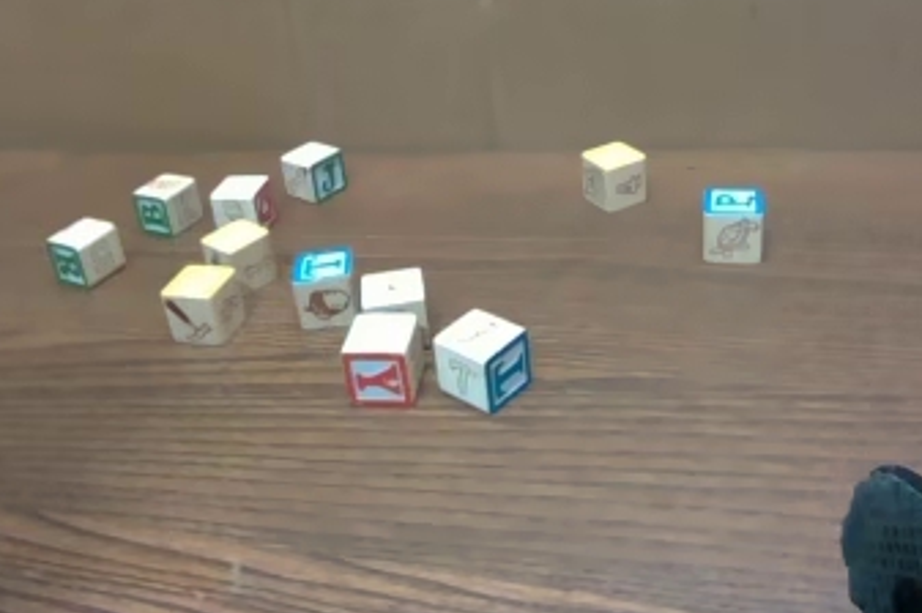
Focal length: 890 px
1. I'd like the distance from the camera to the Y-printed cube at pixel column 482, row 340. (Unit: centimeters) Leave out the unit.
38.7
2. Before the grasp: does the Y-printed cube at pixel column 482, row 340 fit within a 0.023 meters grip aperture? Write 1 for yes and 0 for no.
0
